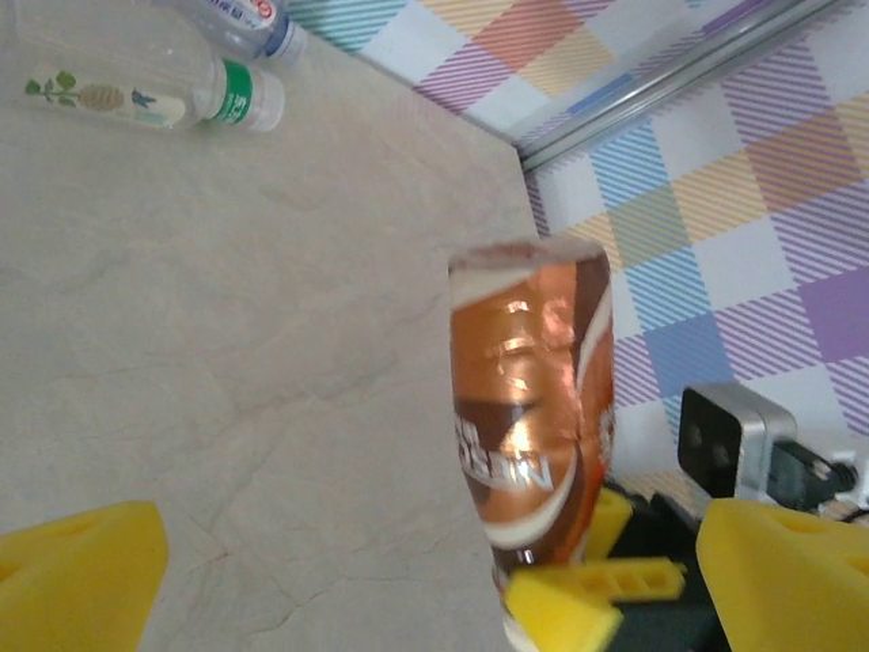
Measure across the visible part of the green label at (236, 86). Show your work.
Actual span: about 3.7 cm
Edges: (230, 123), (241, 64)
Apparent span = sqrt((241 - 230)^2 + (123 - 64)^2) = 60 px
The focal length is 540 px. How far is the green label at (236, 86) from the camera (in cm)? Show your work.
Depth = focal length * actual span / apparent span = 540 * 3.7 / 60 = 33.3 cm
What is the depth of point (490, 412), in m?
0.176
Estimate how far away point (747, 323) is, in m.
0.615
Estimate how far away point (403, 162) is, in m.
0.535
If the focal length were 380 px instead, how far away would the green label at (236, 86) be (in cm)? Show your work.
Depth = focal length * actual span / apparent span = 380 * 3.7 / 60 = 23.4 cm
